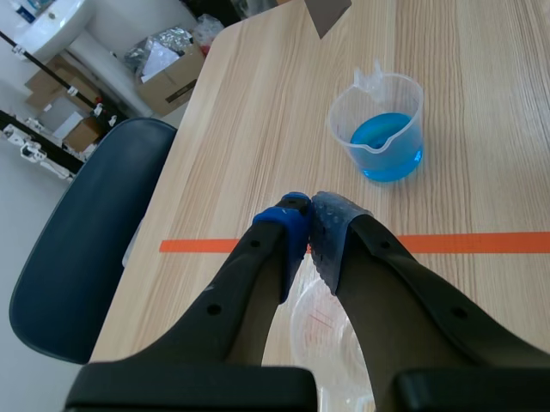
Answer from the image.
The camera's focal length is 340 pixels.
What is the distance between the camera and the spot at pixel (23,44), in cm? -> 178.8
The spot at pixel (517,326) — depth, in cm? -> 26.7
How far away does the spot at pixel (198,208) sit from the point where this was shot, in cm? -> 51.3
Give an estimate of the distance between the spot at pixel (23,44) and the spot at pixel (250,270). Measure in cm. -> 236.0
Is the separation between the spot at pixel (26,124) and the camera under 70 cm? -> No.
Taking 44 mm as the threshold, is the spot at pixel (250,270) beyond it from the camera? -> Yes.
